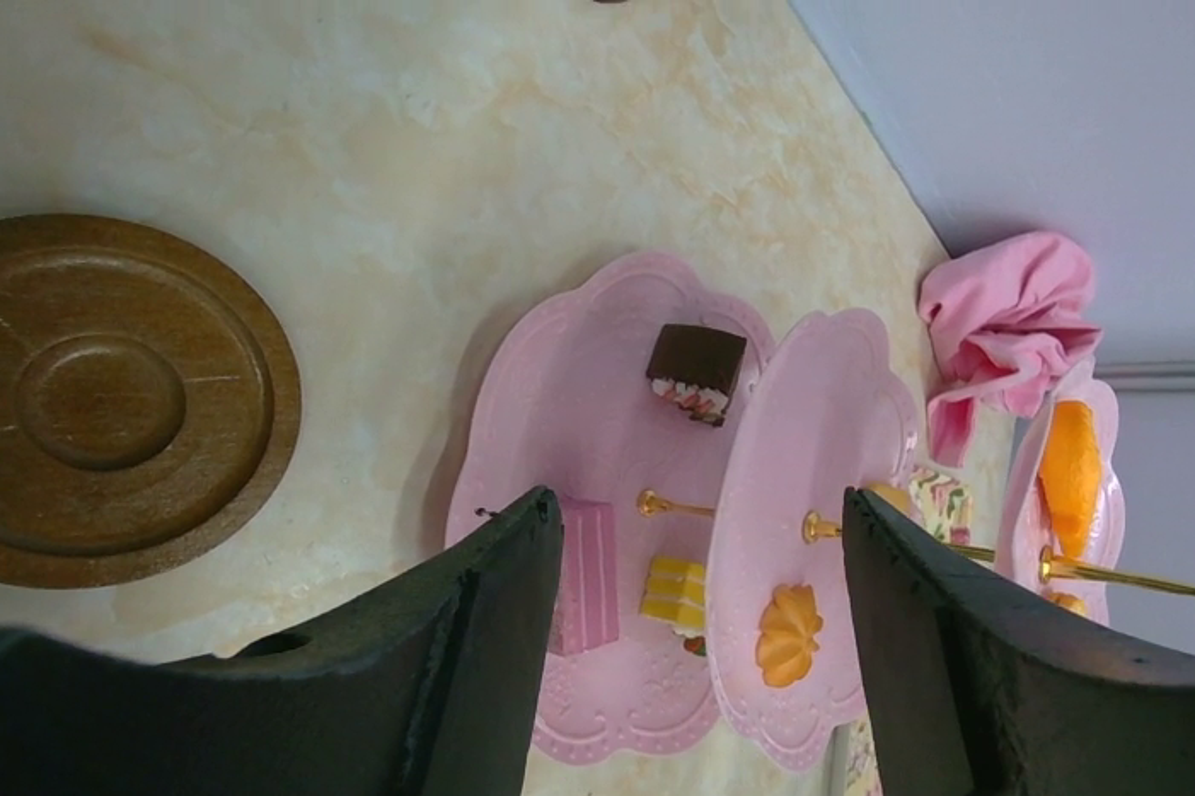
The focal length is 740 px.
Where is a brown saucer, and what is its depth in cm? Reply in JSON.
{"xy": [133, 399], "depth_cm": 22.5}
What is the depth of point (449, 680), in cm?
8.4
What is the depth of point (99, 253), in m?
0.215
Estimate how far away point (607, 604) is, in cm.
34.2
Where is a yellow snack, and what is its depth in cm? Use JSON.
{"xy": [1073, 450], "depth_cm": 25.3}
